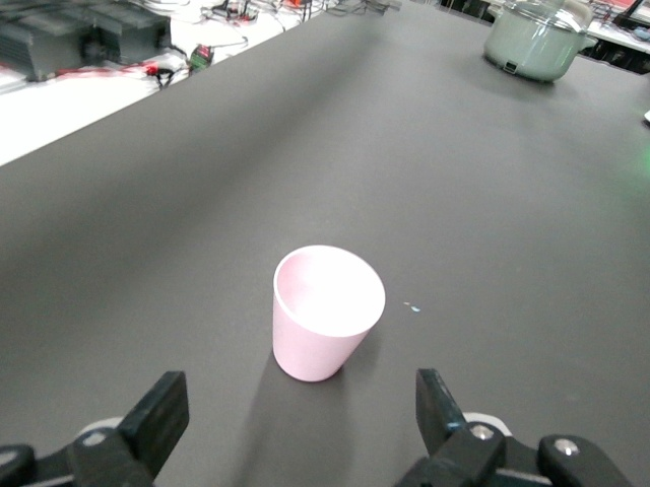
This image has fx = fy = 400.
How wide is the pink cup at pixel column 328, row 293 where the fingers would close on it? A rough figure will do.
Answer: 7 cm.
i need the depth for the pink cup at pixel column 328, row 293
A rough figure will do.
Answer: 30 cm.
